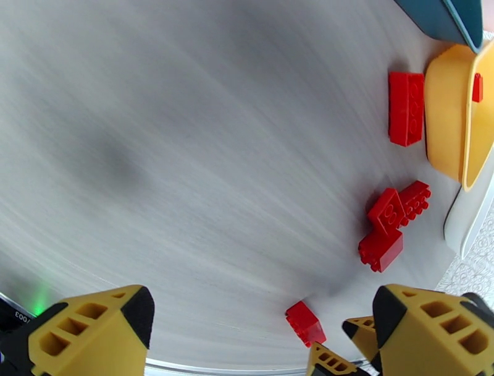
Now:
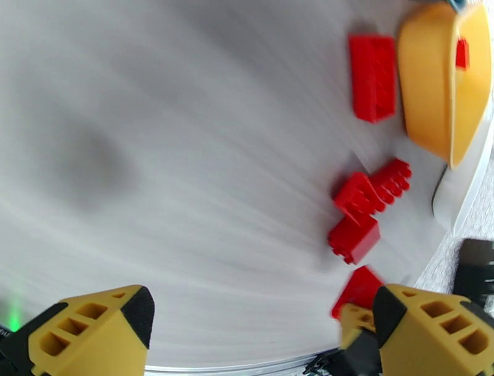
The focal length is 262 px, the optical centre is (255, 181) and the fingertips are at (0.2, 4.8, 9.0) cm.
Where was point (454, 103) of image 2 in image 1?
[469, 132]
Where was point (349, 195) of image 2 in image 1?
[381, 207]
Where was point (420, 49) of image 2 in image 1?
[443, 84]
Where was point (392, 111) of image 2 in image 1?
[420, 138]
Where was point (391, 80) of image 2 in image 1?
[421, 110]
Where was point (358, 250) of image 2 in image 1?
[384, 259]
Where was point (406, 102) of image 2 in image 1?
[428, 130]
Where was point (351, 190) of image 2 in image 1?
[383, 203]
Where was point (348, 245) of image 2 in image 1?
[377, 253]
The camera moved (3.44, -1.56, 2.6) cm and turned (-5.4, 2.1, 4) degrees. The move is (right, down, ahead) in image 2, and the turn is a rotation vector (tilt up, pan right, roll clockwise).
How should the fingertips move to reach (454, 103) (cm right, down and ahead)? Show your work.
Same point in image 1: (469, 132)
Lens distortion: too large to triangulate
Estimated depth ≈ 15.1 cm
Right of the camera ≈ 15.9 cm
Down from the camera ≈ -6.2 cm
Offset = (right, down, depth) − fingertips = (15.9, -6.2, 15.1) − (0.2, 4.8, 9.0) = (15.7, -11.0, 6.1) cm
Between the fingers? no
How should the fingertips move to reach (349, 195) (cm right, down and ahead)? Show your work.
Same point in image 1: (381, 207)
Lens distortion: too large to triangulate
Estimated depth ≈ 19.0 cm
Right of the camera ≈ 7.2 cm
Down from the camera ≈ 1.0 cm
Offset = (right, down, depth) − fingertips = (7.2, 1.0, 19.0) − (0.2, 4.8, 9.0) = (7.0, -3.8, 10.0) cm
Between the fingers? no
